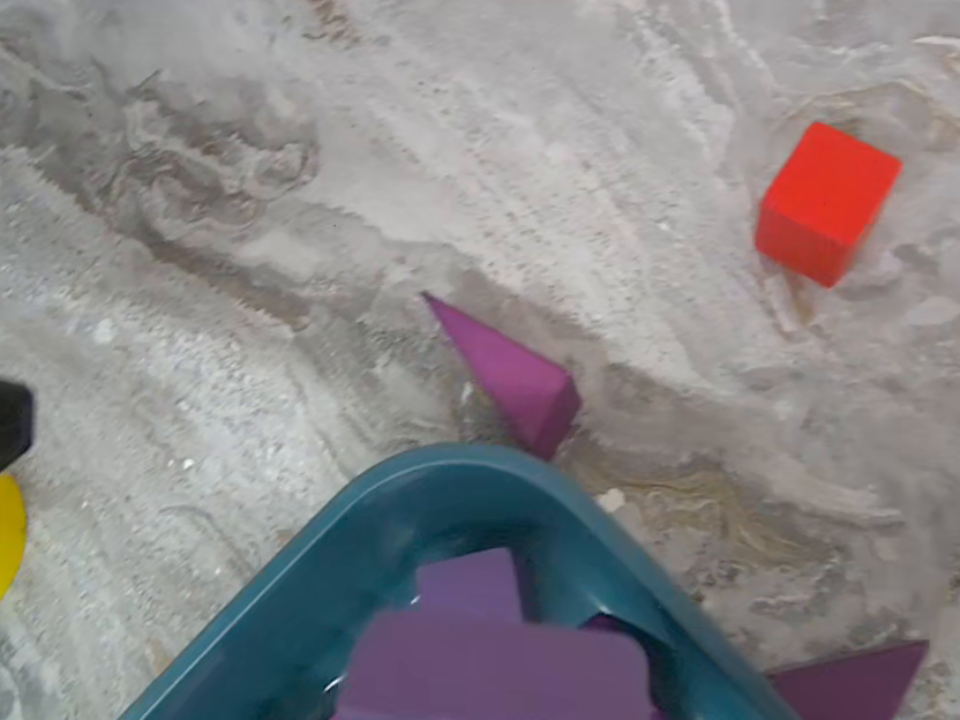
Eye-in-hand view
If the two vertical halves of the frame changed places, would the red cube at 830,188 be found to the right of the centre line?
no
With only the camera's flash as light, would the red cube at 830,188 receive more flash light than the purple block at 490,717?
no
Which direction, as seen by the camera, would carry the purple block at 490,717 away from the red cube at 830,188 rather than toward it: left or right?
left
If the purple block at 490,717 and the red cube at 830,188 were towed in a line straight toward the camera, would the red cube at 830,188 be in front?
no
